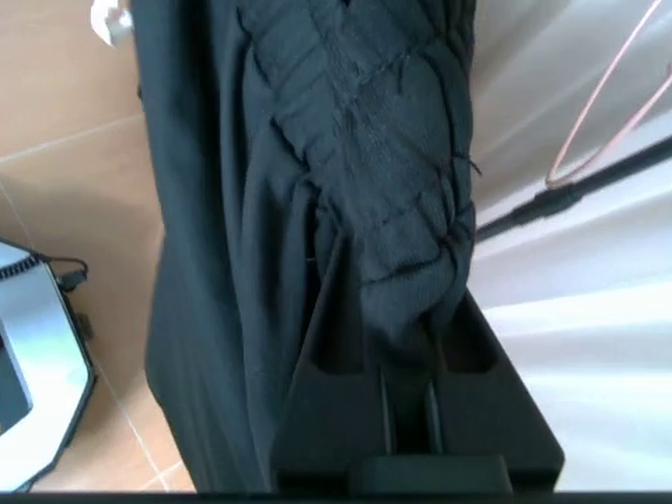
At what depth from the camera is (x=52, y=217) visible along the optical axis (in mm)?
1020

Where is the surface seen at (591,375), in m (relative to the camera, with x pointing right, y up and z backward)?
(0.541, -0.262, -0.923)

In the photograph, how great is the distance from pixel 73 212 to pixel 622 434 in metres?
1.29

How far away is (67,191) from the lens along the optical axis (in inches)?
40.97

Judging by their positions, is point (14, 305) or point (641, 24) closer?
point (641, 24)

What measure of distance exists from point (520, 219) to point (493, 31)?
38.6 centimetres

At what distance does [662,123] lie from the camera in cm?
59.0

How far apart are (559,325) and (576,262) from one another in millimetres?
179

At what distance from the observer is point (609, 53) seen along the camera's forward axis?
605 mm

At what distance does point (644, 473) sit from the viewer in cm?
87.9

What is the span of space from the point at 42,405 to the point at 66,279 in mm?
218

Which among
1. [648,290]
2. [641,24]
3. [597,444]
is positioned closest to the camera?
[641,24]

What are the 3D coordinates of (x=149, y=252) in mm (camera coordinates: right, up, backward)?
(-442, -1, -1076)

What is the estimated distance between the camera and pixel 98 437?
96.7 centimetres

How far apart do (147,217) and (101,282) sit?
7.11 inches

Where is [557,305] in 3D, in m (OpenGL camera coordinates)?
(0.479, -0.116, -0.946)

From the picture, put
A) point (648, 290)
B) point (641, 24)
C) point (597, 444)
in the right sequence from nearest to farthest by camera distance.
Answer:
point (641, 24), point (648, 290), point (597, 444)

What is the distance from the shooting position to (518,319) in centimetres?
108.1

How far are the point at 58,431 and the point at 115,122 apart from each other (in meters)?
0.71

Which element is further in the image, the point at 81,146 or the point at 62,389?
the point at 81,146

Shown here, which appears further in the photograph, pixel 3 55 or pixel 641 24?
pixel 3 55

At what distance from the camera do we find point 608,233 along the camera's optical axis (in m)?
0.76

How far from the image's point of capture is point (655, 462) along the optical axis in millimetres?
843
